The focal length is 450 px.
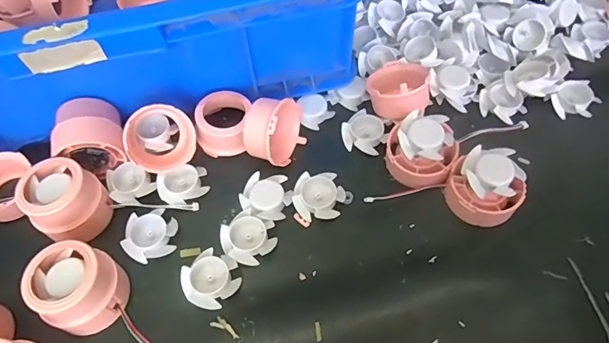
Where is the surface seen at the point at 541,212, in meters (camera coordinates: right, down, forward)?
(0.181, 0.031, 0.345)

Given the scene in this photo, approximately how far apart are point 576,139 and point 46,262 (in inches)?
16.22

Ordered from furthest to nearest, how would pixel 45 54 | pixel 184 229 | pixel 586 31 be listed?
1. pixel 586 31
2. pixel 184 229
3. pixel 45 54

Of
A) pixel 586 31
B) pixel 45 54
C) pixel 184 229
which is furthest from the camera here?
pixel 586 31

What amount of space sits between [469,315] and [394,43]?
25.2cm

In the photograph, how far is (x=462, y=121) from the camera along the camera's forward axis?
1.292 ft

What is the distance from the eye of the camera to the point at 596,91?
386 millimetres

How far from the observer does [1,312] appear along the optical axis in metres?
0.314

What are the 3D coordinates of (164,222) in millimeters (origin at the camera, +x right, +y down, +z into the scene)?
(-107, 39, 344)

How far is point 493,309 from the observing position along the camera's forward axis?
12.22 inches

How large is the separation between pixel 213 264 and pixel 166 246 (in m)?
0.042

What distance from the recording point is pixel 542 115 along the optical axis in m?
0.383

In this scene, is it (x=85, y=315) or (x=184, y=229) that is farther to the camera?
(x=184, y=229)

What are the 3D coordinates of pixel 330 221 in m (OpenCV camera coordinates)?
(0.020, 0.039, 0.350)

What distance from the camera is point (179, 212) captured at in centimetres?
35.8

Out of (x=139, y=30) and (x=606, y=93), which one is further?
(x=606, y=93)

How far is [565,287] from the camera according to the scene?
315 mm

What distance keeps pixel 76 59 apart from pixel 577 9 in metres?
0.437

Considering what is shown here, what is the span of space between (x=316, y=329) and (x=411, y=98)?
8.01 inches

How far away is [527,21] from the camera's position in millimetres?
410

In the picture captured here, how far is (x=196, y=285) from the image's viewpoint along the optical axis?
1.055 ft

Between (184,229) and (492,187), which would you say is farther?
(184,229)

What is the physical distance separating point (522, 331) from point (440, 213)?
0.097 meters
